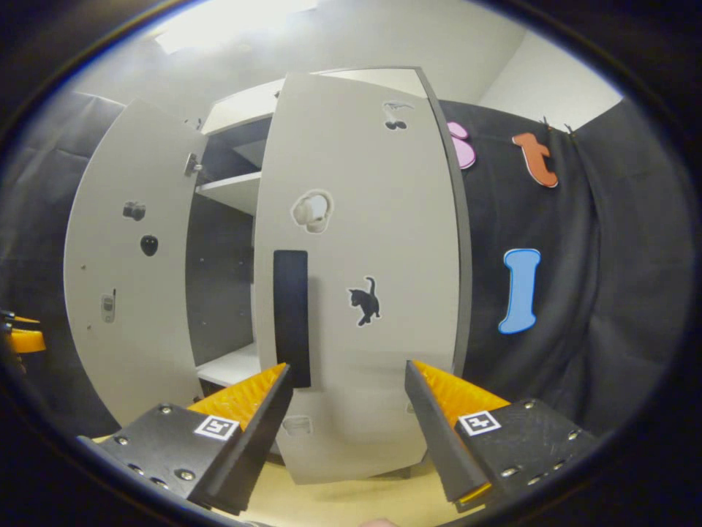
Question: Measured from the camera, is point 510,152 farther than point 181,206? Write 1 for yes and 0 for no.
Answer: 1

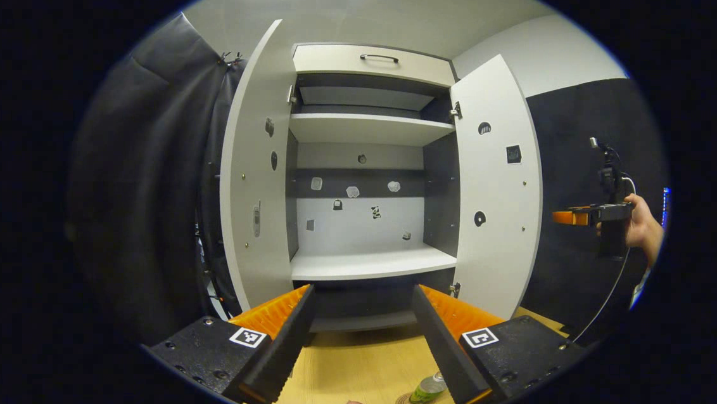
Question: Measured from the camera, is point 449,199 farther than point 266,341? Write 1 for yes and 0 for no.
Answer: 1

